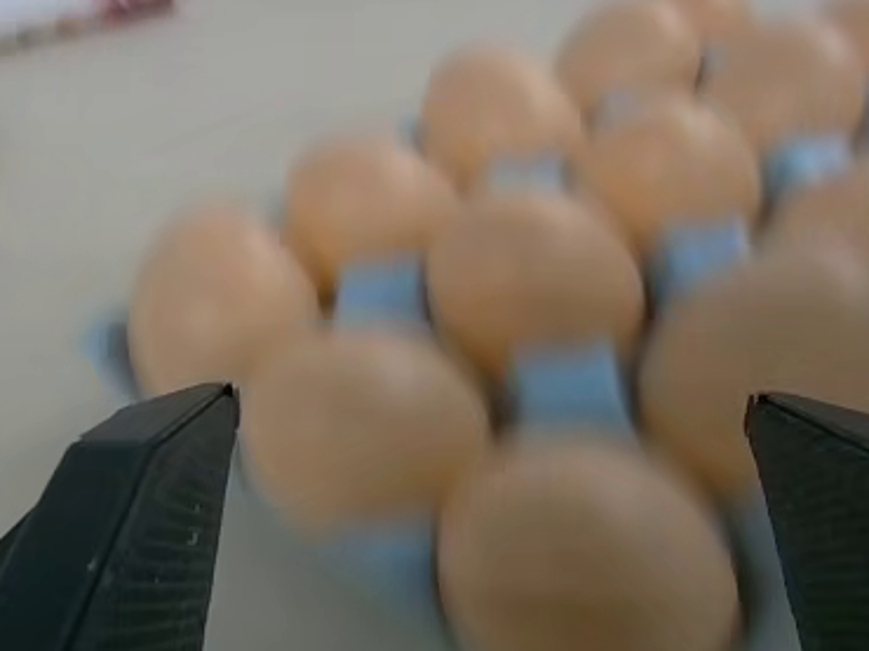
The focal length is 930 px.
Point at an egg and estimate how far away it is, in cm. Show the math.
Location: (588, 581)
Endpoints: (440, 568), (731, 568)
Apparent span = 731 - 440 = 291 px
Actual span ≈ 4.0 cm
Distance = focal length × actual span / apparent span = 930 × 4.0 / 291 = 12.8 cm
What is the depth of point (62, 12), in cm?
44.8
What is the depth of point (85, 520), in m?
0.068
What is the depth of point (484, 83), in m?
0.219
